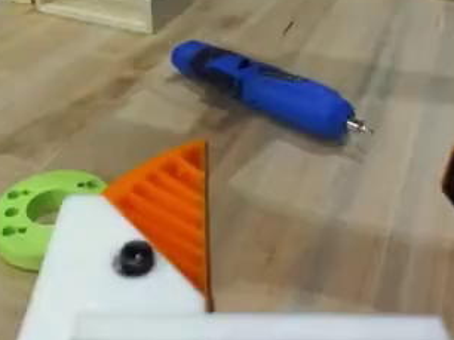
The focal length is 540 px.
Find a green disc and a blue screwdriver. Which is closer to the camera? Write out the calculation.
Green disc: pixel (21, 220), depth ≈ 37.4 cm
Blue screwdriver: pixel (295, 100), depth ≈ 47.5 cm
Comparison: 37.4 < 47.5
Answer: green disc
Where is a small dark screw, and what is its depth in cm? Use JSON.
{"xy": [134, 263], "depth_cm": 12.3}
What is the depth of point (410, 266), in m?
0.365
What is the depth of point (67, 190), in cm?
40.0
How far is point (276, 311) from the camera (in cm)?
33.6
